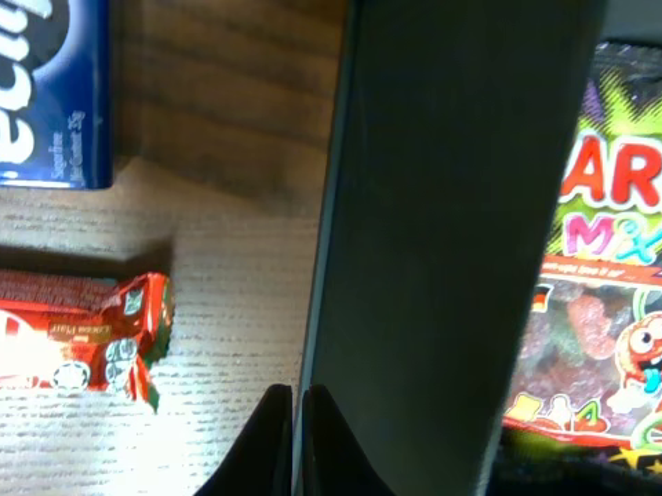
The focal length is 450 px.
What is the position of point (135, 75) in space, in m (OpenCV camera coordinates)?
(-0.050, -0.044, 0.110)

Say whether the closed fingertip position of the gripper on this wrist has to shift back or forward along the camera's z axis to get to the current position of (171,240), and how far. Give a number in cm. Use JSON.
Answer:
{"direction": "forward", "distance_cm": 3.1}

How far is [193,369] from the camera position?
0.457 feet

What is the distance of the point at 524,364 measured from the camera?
0.159m

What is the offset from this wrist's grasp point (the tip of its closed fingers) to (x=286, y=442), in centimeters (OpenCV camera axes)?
(0.1, -0.2, -2.2)

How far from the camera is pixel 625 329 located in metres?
0.161

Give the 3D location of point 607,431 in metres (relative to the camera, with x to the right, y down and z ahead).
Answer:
(0.099, 0.067, 0.169)

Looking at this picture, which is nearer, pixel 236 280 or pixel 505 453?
pixel 236 280

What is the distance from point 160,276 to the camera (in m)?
0.116

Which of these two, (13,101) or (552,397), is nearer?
(13,101)

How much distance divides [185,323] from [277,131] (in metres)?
0.064

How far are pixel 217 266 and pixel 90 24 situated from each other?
7.0 cm

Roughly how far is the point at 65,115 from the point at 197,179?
0.130 feet

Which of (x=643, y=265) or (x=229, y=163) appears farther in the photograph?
(x=643, y=265)

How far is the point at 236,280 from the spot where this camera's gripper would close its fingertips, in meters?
0.052

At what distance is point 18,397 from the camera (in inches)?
4.84

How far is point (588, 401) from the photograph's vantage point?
165 millimetres

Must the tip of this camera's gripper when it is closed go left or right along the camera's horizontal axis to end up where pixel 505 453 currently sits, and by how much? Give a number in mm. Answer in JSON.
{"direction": "right", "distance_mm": 73}

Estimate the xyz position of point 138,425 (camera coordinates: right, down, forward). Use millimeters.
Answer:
(-62, 57, 138)

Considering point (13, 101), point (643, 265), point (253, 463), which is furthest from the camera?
point (643, 265)

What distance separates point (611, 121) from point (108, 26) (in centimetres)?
14.6

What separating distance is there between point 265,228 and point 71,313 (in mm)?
57

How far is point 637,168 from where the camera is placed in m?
0.149

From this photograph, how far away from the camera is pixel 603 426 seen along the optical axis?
0.168 m

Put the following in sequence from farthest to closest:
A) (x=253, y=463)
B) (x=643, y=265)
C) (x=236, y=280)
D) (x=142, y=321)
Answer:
(x=643, y=265) → (x=236, y=280) → (x=142, y=321) → (x=253, y=463)

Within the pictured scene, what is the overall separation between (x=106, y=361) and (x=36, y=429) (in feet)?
0.137

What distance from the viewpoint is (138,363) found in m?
0.117
